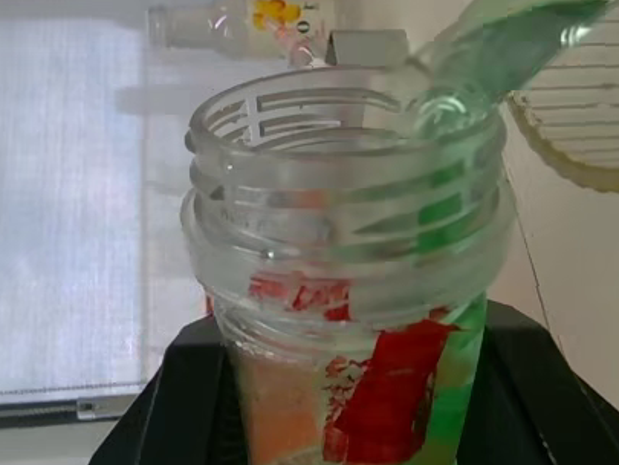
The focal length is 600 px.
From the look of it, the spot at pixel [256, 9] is 541 mm from the camera.
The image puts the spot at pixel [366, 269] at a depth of 61 mm.
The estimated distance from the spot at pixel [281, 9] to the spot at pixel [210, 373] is 514 mm.
